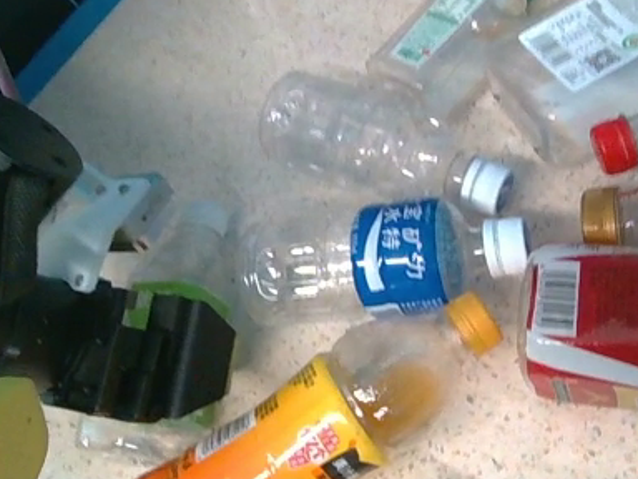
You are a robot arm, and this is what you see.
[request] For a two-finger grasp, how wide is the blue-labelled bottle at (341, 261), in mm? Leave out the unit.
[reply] 57
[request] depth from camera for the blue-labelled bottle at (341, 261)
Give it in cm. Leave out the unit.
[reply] 35
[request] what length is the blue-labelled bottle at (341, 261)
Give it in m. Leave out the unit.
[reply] 0.16
